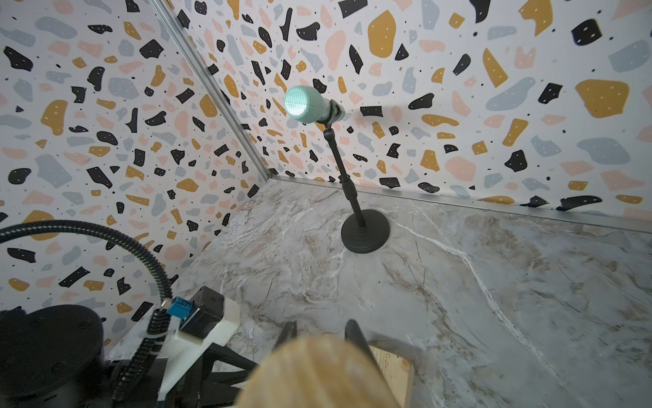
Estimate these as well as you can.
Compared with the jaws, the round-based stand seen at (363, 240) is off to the right.
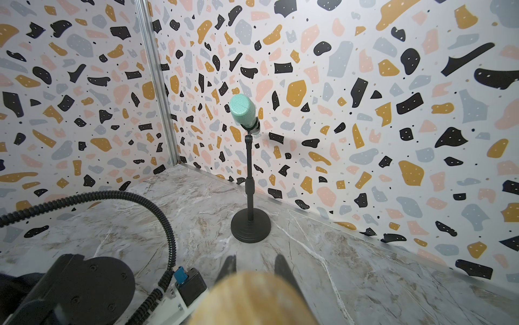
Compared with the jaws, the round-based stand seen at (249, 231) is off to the left.
